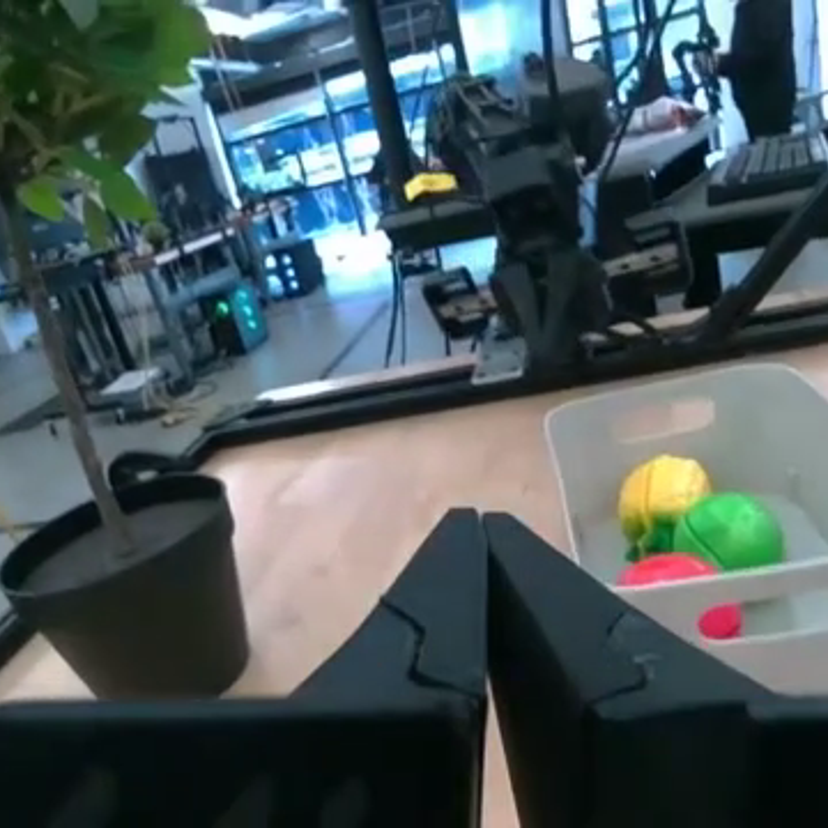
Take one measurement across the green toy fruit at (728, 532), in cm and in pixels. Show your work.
True span ≈ 4.7 cm
Opposite edges: (675, 532), (780, 532)
Apparent span = 780 - 675 = 105 px
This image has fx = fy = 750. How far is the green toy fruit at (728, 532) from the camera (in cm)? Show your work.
Distance = focal length × true span / apparent span = 750 × 4.7 / 105 = 33.6 cm
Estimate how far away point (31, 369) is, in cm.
561.4
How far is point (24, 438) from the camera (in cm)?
435.8
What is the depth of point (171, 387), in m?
4.117
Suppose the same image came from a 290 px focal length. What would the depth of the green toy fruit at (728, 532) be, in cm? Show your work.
Distance = focal length × true span / apparent span = 290 × 4.7 / 105 = 13.0 cm
